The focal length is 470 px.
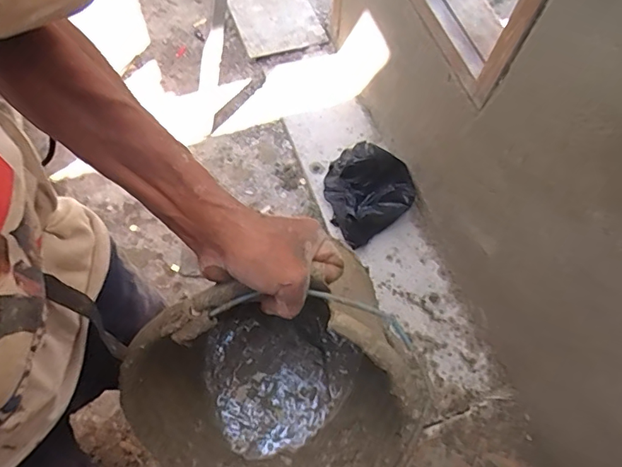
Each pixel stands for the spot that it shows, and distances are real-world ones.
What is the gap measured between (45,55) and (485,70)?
856 mm

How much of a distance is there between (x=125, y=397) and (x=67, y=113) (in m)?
0.288

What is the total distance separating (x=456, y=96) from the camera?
43.56 inches

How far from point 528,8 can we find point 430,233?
821 mm

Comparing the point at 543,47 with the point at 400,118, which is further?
the point at 400,118

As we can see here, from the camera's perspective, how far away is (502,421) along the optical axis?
50.56 inches

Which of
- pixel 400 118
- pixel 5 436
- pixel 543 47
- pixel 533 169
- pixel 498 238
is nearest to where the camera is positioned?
pixel 5 436

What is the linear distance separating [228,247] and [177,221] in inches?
1.93

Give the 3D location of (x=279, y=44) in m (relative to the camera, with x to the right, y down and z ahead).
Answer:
(-0.119, -0.717, 1.792)

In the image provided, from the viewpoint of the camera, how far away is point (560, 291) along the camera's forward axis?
989mm

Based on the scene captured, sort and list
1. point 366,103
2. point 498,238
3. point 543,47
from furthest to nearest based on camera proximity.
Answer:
point 366,103 → point 498,238 → point 543,47

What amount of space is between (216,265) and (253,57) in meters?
1.558

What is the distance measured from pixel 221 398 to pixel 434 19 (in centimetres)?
93.3

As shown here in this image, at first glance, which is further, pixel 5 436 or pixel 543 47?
pixel 543 47

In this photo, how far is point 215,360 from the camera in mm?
614

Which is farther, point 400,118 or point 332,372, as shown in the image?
point 400,118

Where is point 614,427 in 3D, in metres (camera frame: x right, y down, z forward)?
(0.617, 0.395, 0.944)

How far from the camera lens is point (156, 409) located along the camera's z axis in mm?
538

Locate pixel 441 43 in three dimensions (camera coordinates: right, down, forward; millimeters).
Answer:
(302, -441, 1078)

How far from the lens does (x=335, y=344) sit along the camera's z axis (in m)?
0.630

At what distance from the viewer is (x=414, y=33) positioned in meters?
1.177

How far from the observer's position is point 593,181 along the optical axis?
0.784 meters

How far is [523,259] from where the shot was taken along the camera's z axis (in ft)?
3.538
